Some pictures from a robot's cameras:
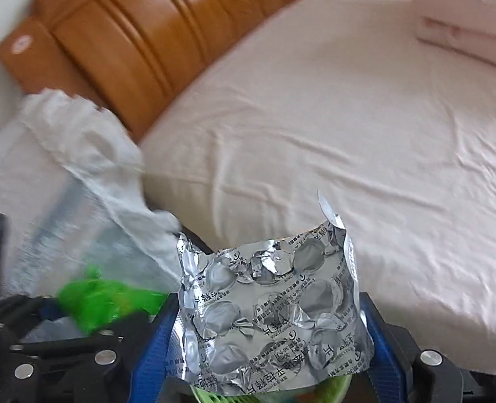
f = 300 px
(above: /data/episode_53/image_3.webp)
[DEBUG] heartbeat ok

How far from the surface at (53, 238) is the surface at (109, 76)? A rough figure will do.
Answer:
Just about 56cm.
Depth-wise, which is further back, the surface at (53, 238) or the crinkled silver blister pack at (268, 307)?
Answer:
That would be the surface at (53, 238).
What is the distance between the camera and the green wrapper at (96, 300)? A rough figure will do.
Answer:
The depth is 20cm.
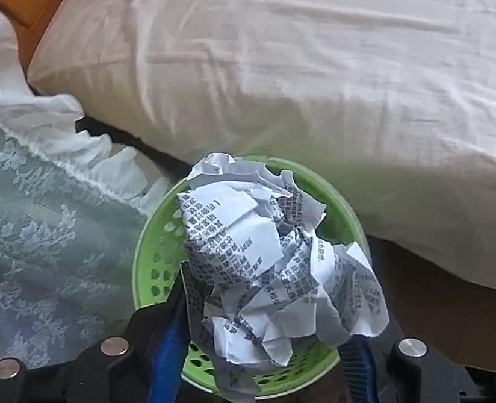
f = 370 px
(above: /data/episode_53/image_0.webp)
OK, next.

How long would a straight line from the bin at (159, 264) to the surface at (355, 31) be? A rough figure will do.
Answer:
Estimated: 40cm.
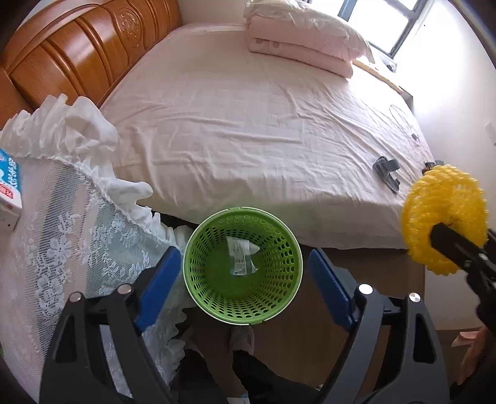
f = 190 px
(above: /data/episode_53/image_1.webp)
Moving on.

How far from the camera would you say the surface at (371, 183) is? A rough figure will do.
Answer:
I'd say 57cm.
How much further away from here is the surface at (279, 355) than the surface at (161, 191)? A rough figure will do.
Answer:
Something like 26cm.
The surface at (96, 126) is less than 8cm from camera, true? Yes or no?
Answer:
No
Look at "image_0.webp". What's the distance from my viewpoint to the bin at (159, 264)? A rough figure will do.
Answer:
Roughly 46cm.
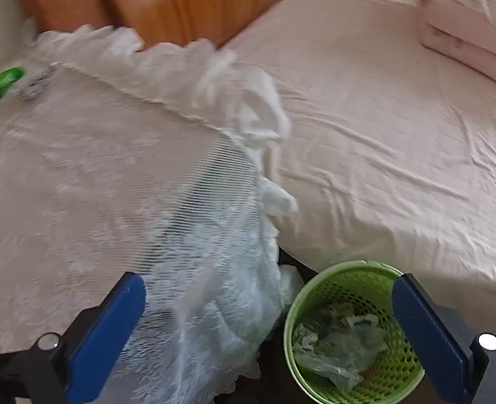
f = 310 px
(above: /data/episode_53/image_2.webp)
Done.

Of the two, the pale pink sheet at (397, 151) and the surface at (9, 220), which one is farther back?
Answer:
That's the pale pink sheet at (397, 151).
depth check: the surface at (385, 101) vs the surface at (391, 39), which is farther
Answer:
My answer is the surface at (391, 39).
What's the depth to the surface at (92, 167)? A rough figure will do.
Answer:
27cm or so.
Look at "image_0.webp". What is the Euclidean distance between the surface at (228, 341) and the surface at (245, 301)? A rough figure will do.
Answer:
1cm or so.
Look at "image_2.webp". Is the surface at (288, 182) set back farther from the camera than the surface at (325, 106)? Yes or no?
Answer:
No
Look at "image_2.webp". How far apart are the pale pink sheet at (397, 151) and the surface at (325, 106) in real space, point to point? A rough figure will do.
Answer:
My estimate is 21cm.
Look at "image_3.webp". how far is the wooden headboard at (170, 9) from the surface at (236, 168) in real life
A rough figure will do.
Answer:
About 56cm apart.
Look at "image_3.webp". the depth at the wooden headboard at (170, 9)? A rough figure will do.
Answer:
The depth is 76cm.
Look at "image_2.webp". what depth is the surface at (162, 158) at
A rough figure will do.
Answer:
It's 27cm away.
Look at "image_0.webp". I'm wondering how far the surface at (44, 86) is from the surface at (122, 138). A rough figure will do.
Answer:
~24cm
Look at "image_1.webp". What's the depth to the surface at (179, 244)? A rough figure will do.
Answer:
About 47cm from the camera.
